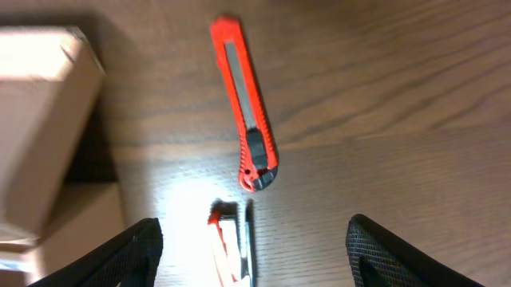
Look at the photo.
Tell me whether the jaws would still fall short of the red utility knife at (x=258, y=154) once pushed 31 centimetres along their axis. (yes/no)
No.
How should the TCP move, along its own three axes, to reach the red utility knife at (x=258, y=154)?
Right by 0.4 centimetres; down by 3.1 centimetres; forward by 12.7 centimetres.
